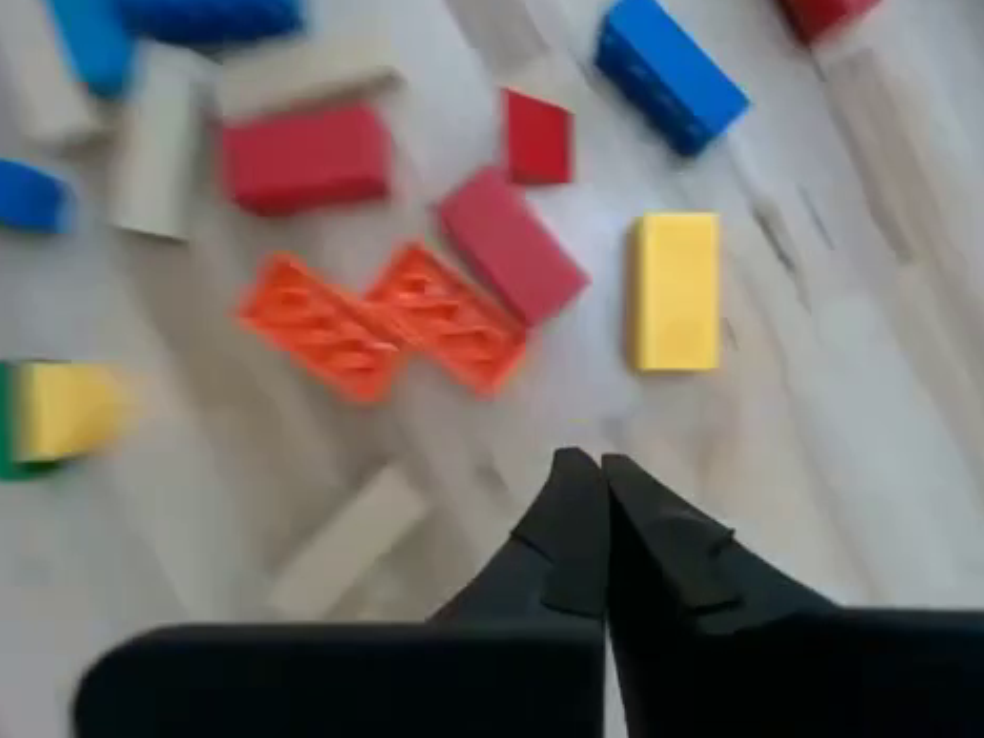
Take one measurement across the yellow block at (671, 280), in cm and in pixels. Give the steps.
Physical span: about 6.2 cm
Endpoints: (671, 211), (671, 373)
Span in pixels = 373 - 211 = 162 px
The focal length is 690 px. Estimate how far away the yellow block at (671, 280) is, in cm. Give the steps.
Depth = focal length * physical span / span in pixels = 690 * 6.2 / 162 = 26.4 cm
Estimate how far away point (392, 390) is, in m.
0.293
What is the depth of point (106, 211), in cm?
29.1
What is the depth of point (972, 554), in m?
0.296
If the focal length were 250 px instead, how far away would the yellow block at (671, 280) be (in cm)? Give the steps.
Depth = focal length * physical span / span in pixels = 250 * 6.2 / 162 = 9.6 cm
